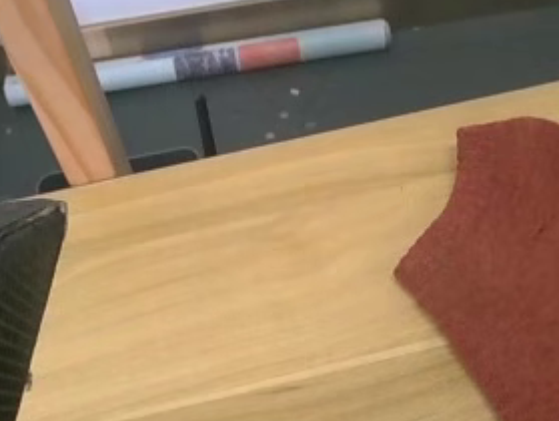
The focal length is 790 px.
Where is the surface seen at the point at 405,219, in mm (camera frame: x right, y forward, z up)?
(53, 334, -4)

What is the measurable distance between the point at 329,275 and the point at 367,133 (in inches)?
2.88

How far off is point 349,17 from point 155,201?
0.920 meters

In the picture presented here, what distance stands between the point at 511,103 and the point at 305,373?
15.3 cm

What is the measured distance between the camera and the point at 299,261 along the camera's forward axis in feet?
1.093

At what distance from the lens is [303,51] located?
4.000 ft

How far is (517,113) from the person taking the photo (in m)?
0.349

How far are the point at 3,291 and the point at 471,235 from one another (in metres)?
0.250

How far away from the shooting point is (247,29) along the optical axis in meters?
1.199

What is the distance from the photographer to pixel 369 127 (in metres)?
0.362

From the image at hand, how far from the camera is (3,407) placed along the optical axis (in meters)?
0.080

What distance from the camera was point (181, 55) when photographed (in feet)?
3.923

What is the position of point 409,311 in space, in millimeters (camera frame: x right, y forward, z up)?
(51, 311, -40)

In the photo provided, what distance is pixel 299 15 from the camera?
1198mm

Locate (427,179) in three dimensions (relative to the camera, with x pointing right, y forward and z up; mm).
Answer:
(64, 343, 13)

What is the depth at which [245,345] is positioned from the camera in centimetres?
31.6
